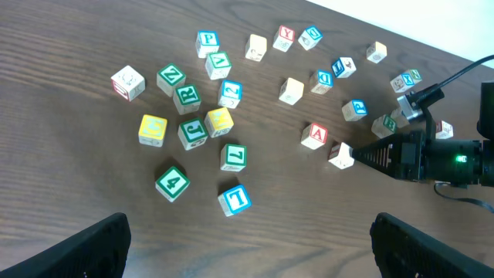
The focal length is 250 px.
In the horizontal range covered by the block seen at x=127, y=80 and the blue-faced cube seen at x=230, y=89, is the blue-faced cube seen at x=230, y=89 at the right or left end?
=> Right
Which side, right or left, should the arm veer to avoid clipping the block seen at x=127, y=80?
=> Right
